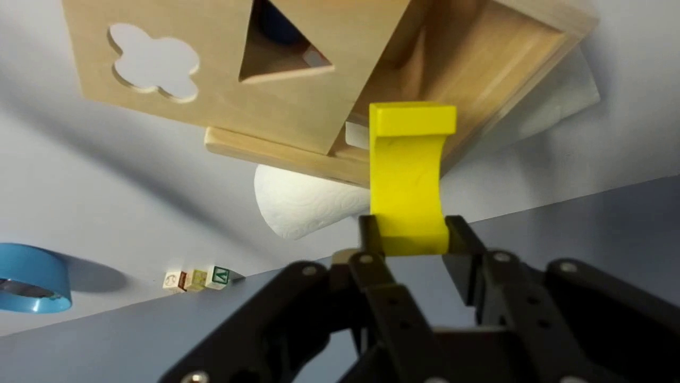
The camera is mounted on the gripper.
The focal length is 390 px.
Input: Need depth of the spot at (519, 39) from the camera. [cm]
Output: ~18.3 cm
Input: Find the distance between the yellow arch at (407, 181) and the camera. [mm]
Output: ~166 mm
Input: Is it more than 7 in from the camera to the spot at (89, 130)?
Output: yes
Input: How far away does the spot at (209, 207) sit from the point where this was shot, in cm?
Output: ~53.3 cm
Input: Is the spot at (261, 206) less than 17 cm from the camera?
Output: no
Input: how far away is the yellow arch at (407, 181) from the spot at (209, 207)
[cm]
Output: ~42.3 cm
